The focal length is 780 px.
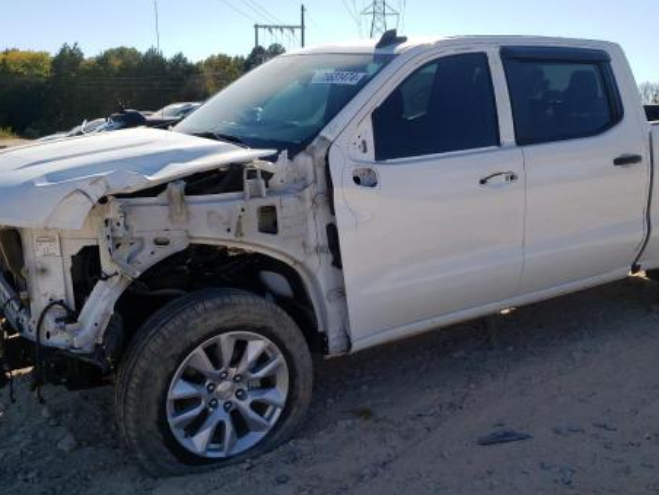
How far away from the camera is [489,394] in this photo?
4.44m

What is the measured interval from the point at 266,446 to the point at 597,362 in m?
2.27

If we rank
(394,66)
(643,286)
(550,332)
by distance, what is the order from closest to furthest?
1. (394,66)
2. (550,332)
3. (643,286)

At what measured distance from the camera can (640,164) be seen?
500 centimetres

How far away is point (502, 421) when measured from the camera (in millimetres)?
4115

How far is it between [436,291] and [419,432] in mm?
765

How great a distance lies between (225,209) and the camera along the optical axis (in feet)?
11.9

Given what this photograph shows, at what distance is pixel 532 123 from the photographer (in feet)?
15.0

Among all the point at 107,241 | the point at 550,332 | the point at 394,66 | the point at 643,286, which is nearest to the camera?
the point at 107,241

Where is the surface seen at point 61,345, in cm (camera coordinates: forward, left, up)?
(351, 118, -43)

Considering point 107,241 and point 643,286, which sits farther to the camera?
point 643,286

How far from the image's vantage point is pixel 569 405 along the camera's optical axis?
14.0 ft

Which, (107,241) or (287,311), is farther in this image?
(287,311)

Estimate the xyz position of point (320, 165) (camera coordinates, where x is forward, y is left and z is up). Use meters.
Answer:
(3.85, 0.05, 0.40)

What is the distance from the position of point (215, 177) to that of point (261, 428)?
124cm

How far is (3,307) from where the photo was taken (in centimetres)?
409

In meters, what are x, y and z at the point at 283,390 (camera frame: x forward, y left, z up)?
(3.88, 0.23, -0.71)

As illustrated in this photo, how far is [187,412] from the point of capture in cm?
365

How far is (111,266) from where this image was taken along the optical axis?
347cm

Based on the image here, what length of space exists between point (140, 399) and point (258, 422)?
24.2 inches

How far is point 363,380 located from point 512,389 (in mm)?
885

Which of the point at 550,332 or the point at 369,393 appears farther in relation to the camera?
the point at 550,332

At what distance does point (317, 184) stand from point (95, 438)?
174 cm
